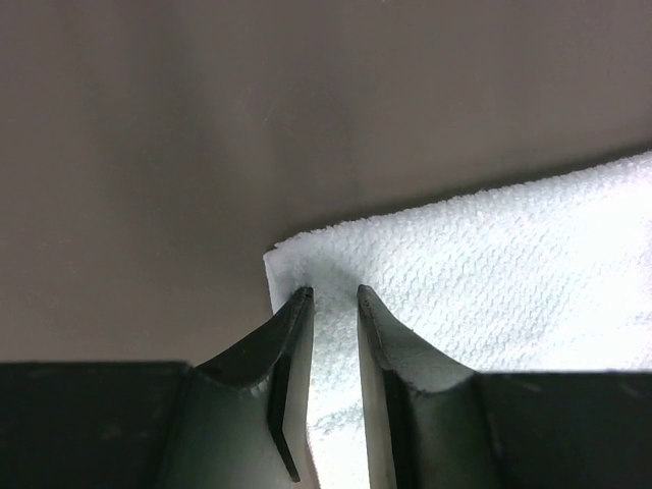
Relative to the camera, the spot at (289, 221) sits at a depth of 13.8 centimeters.
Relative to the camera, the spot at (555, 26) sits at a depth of 13.7 centimeters.
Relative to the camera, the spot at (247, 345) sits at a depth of 8.9 centimeters.
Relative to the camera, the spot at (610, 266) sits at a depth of 18.0 centimeters.
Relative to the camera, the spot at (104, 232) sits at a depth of 12.5 centimeters.
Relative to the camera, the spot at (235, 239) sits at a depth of 13.6 centimeters.
